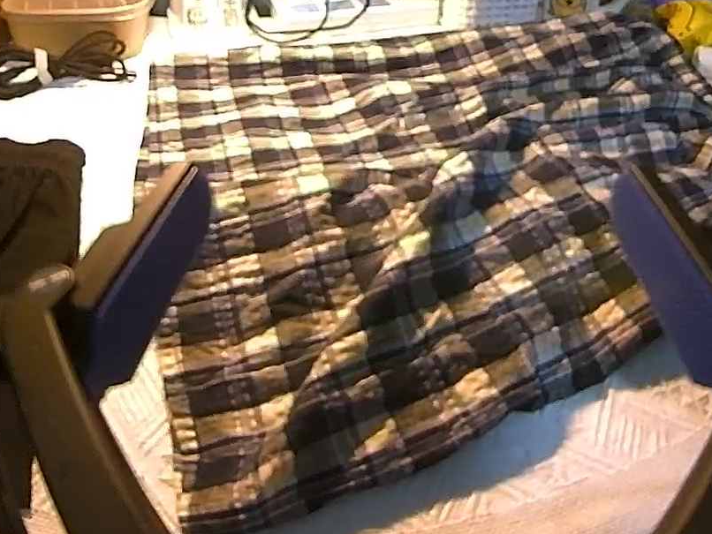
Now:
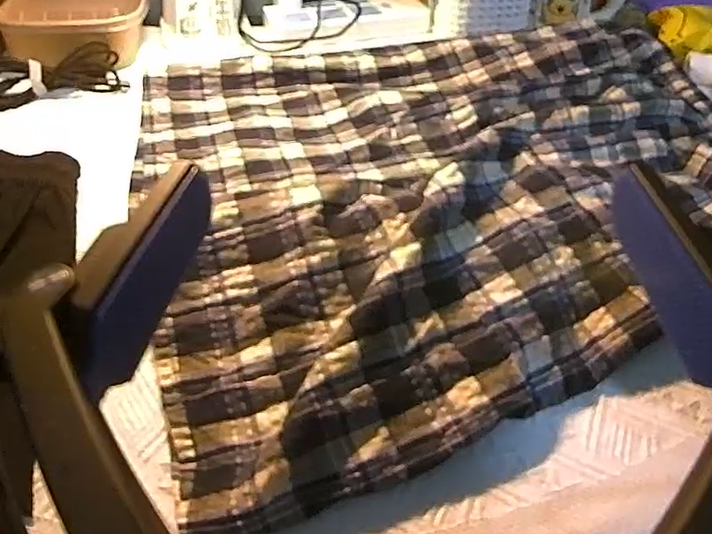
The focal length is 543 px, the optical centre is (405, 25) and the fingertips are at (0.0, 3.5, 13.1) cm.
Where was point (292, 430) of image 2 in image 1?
[297, 422]
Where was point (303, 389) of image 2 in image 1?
[309, 380]
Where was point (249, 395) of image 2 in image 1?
[253, 386]
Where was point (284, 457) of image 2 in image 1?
[288, 449]
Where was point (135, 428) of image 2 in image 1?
[136, 419]
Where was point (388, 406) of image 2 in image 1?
[394, 397]
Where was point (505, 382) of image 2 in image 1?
[514, 374]
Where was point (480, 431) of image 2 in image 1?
[488, 424]
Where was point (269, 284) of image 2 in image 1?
[275, 273]
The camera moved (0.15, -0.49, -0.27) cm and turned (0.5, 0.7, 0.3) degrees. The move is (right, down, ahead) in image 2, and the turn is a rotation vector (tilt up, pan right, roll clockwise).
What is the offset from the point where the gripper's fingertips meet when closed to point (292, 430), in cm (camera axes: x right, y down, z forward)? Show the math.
In image 1: (297, 422)
Lens distortion: too large to triangulate
Depth by eye: about 17.1 cm
Right of the camera: about -4.6 cm
Down from the camera: about 16.5 cm
From the fingertips = (right, down, depth) - fingertips = (-4.6, 16.5, 17.1) - (0.0, 3.5, 13.1) = (-4.6, 13.0, 4.0) cm
Between the fingers? no
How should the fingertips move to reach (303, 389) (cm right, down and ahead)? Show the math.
In image 1: (309, 380)
Lens distortion: too large to triangulate
Depth by eye: about 18.8 cm
Right of the camera: about -4.3 cm
Down from the camera: about 15.4 cm
From the fingertips = (right, down, depth) - fingertips = (-4.3, 15.4, 18.8) - (0.0, 3.5, 13.1) = (-4.3, 11.9, 5.7) cm
Between the fingers? no
